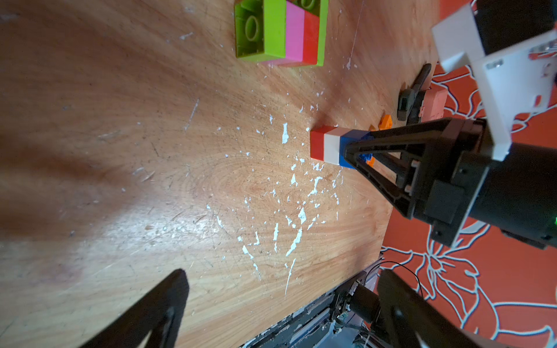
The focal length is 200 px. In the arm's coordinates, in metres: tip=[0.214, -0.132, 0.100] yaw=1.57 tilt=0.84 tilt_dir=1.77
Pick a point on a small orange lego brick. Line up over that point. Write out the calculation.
Small orange lego brick: pixel (387, 122)
Going straight down, the gripper lands at: (199, 213)
Error right in the picture: about 0.375 m
Error up in the picture: about 0.036 m
Picture right, in the arm's axes = (cos(yaw), sin(yaw)) = (cos(1.57), sin(1.57)) = (0.001, 1.000)
Picture up, in the arm's axes = (-sin(yaw), cos(yaw)) = (-1.000, 0.001)
Move = error right * picture right + error up * picture up = 0.375 * (0.001, 1.000) + 0.036 * (-1.000, 0.001) = (-0.036, 0.375) m
Goal = tip + move = (0.214, -0.132) + (-0.036, 0.375) = (0.178, 0.243) m
Distance to move = sqrt((-0.036)^2 + 0.375^2) = 0.377 m
Lined up already (within 0.02 m)? 0.377 >= 0.02, so no
